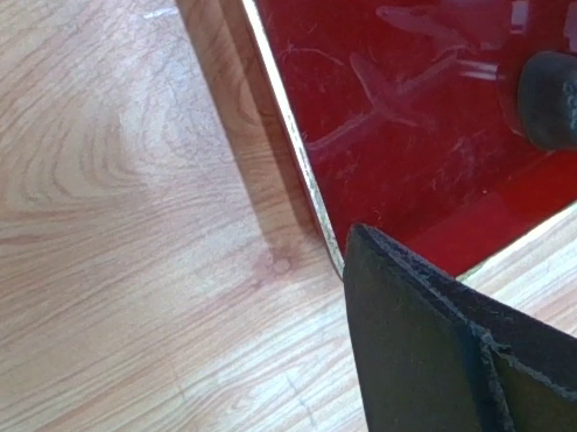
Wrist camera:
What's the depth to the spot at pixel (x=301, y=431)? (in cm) 24.3 centimeters.
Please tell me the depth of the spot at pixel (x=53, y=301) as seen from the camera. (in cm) 18.9 centimeters.
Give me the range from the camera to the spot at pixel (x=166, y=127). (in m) 0.192 meters.
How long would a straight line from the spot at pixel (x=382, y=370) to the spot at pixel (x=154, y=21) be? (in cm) 10.4 centimeters.
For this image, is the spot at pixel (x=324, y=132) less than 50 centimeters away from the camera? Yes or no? Yes.
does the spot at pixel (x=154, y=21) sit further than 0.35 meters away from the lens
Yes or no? No.
